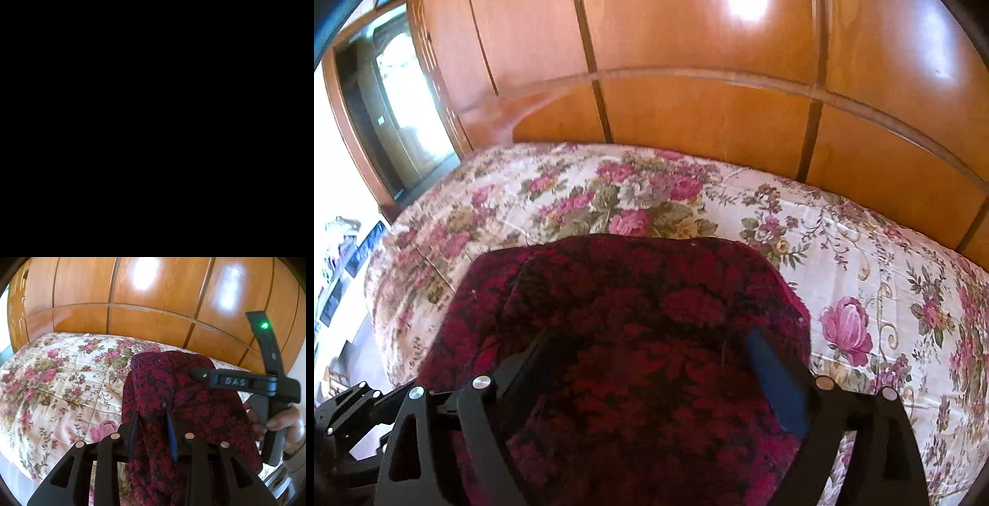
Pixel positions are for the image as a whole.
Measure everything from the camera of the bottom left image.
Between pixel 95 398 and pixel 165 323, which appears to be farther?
pixel 165 323

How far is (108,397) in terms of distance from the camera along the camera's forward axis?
9.88 inches

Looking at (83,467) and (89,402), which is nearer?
(83,467)

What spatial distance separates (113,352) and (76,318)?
0.373 metres

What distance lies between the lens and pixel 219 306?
401 millimetres

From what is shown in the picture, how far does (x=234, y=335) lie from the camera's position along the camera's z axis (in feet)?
1.589

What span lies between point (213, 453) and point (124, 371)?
1.006 ft

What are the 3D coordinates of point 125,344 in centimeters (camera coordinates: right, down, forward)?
(-10.3, -15.2, 41.6)

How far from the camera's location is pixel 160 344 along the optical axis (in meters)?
0.516

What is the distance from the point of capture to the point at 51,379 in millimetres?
238

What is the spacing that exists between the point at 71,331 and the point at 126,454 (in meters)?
0.719

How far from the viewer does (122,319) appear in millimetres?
485

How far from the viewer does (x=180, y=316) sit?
465 mm

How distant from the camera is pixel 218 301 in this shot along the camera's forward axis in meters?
0.384

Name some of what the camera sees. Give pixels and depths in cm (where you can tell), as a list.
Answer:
- flowered bedspread (57, 381): 23.9 cm
- glossy wooden wardrobe wall (153, 304): 43.6 cm
- dark red floral garment (191, 410)

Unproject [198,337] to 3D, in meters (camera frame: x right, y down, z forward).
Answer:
(0.229, -0.236, 0.527)

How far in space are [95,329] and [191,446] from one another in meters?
0.641

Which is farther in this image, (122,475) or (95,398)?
(95,398)
